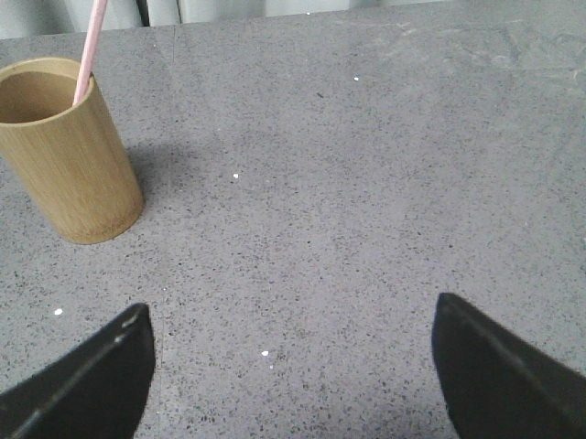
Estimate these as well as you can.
In the gripper's own coordinates, how far up or down is the pale pink chopstick from its approach axis? Roughly is fine. Spell it out.
fifty-eight millimetres up
Could you estimate how far the bamboo cylinder is from the fingertips of the gripper? Roughly is fine. Spell it out.
two hundred fifty-three millimetres
The pale pink chopstick — how far ahead of the fingertips along the approach axis? Roughly is fine. Spell it out.
two hundred twenty-five millimetres
Tell me the sideways offset of the pale pink chopstick relative to the end effector. Roughly is fine. Spell it out.
one hundred forty-one millimetres left
